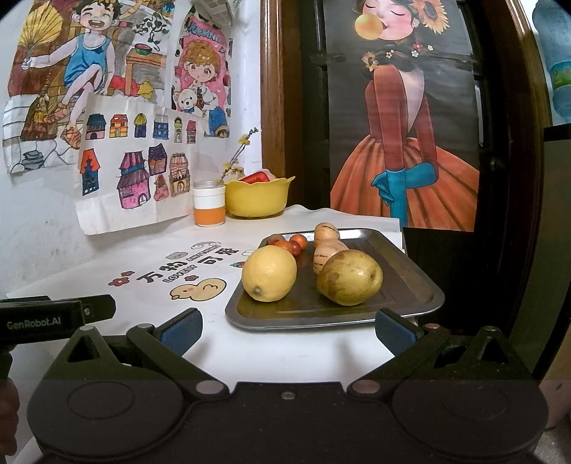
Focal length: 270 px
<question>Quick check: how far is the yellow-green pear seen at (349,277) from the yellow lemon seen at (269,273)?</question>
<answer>~75 mm</answer>
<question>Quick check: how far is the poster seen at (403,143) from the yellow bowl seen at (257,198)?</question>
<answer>~597 mm</answer>
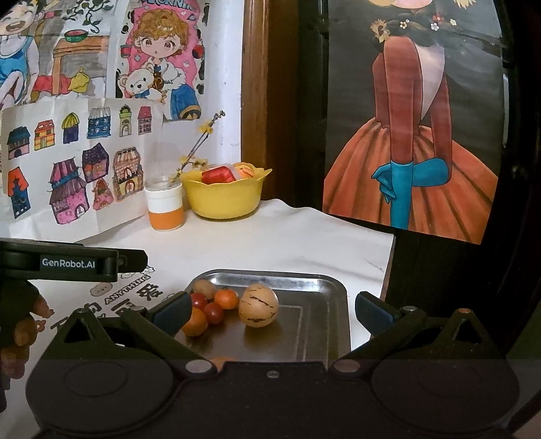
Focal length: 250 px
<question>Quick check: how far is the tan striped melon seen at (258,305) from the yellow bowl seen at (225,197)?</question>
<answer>~307 mm</answer>
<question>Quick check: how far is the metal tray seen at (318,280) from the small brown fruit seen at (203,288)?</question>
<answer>~147 mm</answer>
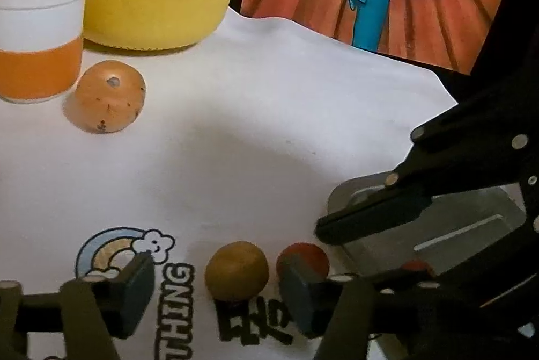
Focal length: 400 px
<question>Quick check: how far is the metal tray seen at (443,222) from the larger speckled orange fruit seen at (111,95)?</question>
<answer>~228 mm</answer>
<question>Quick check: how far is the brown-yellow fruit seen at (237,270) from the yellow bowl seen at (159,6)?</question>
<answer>~229 mm</answer>
